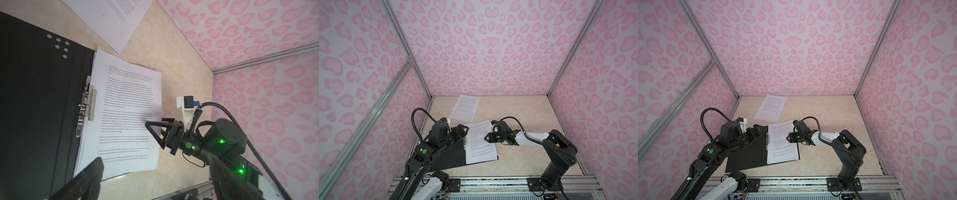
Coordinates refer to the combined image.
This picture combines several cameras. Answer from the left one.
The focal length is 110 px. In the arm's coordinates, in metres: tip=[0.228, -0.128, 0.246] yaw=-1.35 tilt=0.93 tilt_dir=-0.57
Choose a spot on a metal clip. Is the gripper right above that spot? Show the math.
Metal clip: at (88, 103)
Spot straight below the gripper: (84, 134)
Offset right in the image ≈ 0.001 m
Offset up in the image ≈ 0.064 m
Image right, in the arm's axes = (cos(yaw), sin(yaw)) = (cos(-1.35), sin(-1.35)) = (0.219, -0.976)
Image up, in the arm's axes = (-sin(yaw), cos(yaw)) = (0.976, 0.219)
Move = offset right × image right + offset up × image up = 0.001 × (0.219, -0.976) + 0.064 × (0.976, 0.219) = (0.063, 0.013) m
Target = tip + move = (0.228, -0.128) + (0.063, 0.013) = (0.291, -0.115) m
Length of the move = √(0.063² + 0.013²) = 0.064 m
Lined up (within 0.02 m)? 0.064 ≥ 0.02, so no
